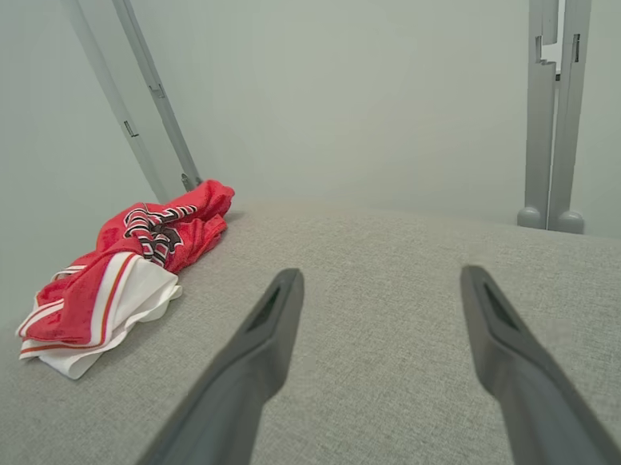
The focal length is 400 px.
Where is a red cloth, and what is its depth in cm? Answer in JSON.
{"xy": [77, 325], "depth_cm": 31.0}
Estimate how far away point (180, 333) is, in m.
0.33
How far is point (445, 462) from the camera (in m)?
0.20
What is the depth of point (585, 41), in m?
0.52
